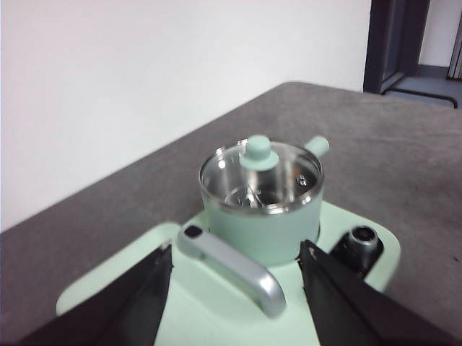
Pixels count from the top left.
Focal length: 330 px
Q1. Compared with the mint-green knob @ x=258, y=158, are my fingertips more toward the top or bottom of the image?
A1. The fingertips are nearer the bottom of the image than the mint-green knob @ x=258, y=158.

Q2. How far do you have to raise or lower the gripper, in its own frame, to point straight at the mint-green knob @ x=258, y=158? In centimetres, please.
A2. It's 4.9 centimeters down in the gripper's frame.

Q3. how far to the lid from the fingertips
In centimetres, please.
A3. Roughly 36.0 centimeters.

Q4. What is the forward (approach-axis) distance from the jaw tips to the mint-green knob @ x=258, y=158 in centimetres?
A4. Still 26.9 centimeters.

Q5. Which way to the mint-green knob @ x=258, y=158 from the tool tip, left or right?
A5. Right!

